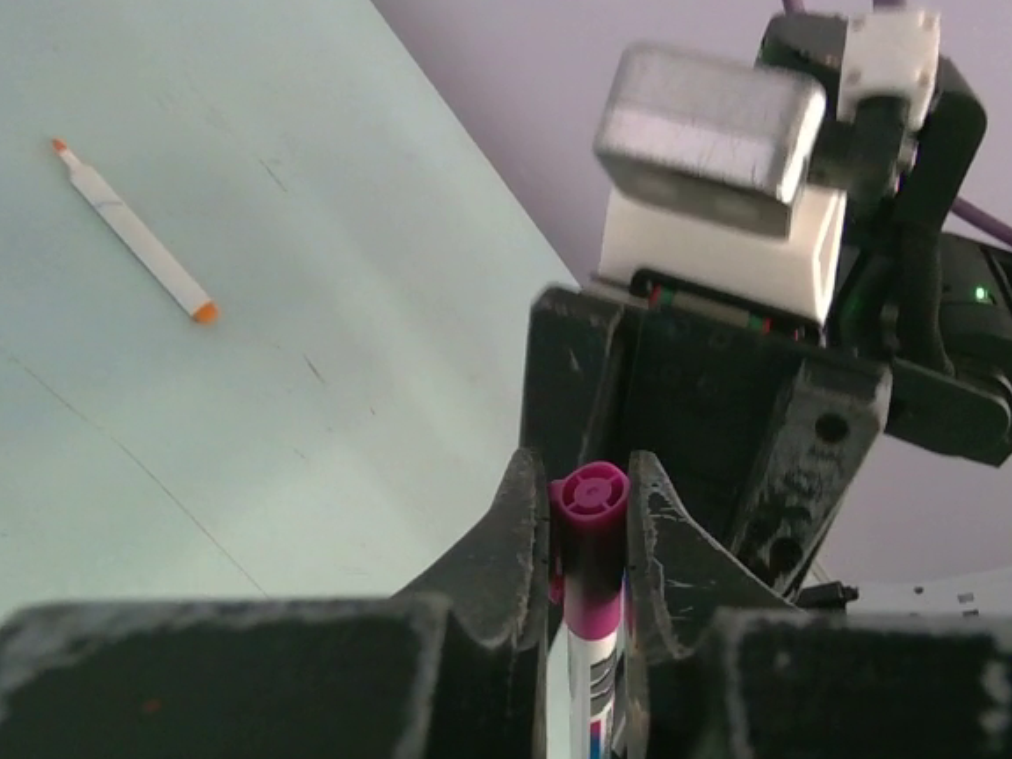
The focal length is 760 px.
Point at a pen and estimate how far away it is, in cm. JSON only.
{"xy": [90, 185], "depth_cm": 37.3}
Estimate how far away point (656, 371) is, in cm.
19.3
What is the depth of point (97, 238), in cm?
36.8
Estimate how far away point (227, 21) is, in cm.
51.3
